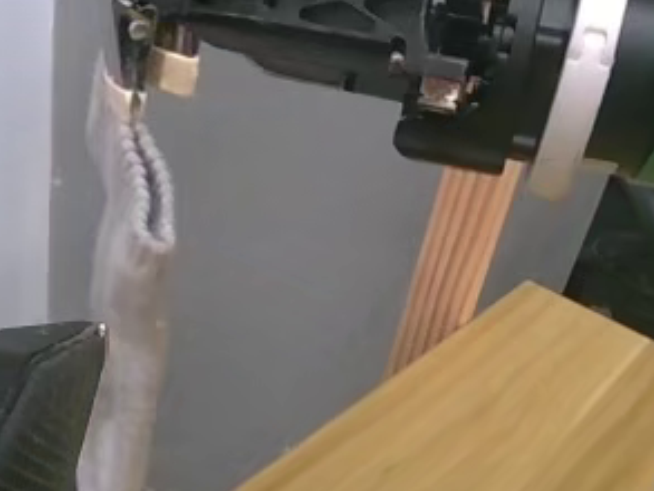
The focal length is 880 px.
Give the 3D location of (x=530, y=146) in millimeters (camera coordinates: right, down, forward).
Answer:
(48, -23, 212)

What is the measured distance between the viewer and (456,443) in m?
0.470

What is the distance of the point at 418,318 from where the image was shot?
0.587m

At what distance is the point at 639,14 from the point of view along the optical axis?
0.201m

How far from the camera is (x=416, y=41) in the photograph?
7.81 inches

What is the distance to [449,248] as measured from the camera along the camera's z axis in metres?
0.560

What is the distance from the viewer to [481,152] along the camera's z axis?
215 millimetres

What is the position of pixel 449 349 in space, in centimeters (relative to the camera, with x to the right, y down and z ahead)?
(7.7, 6.7, 55.8)

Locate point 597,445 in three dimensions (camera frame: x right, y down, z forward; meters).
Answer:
(0.148, 0.110, 0.475)

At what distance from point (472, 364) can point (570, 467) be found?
0.344 ft

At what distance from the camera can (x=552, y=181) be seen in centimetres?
21.8

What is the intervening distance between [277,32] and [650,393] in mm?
407

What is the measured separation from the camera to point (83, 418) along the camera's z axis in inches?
3.85

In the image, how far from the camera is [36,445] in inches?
3.04
